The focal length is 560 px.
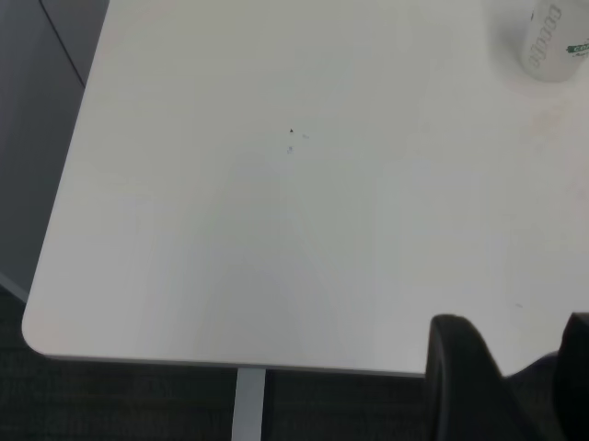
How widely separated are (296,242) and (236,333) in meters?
0.10

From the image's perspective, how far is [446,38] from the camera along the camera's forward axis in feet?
2.01

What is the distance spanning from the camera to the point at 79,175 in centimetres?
54.9

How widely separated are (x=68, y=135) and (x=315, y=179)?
68.7 centimetres

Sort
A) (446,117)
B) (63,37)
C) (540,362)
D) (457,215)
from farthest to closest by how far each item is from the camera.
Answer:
(63,37)
(446,117)
(457,215)
(540,362)

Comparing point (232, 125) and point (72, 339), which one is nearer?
point (72, 339)

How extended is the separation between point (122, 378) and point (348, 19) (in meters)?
1.05

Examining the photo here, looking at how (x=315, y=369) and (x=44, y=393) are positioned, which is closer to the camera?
(x=315, y=369)

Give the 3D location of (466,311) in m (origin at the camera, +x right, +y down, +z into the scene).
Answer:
(0.140, 0.072, 0.481)

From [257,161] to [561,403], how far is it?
451mm

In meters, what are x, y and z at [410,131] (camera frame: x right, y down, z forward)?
(0.110, -0.095, 0.563)

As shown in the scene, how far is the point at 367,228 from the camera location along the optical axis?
0.52 metres

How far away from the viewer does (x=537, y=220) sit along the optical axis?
0.52m

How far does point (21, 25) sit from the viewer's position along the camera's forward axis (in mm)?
862

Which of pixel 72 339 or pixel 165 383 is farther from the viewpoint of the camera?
pixel 165 383

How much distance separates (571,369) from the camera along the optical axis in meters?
0.12

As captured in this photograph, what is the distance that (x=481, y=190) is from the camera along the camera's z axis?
53.2 cm

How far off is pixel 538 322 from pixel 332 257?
0.593 ft

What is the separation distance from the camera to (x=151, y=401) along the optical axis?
1.33 metres

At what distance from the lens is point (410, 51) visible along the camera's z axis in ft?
1.99

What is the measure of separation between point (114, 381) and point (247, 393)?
31.9 cm

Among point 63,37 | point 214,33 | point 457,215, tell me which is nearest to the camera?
point 457,215

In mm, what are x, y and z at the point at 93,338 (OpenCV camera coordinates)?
(-175, 94, 480)
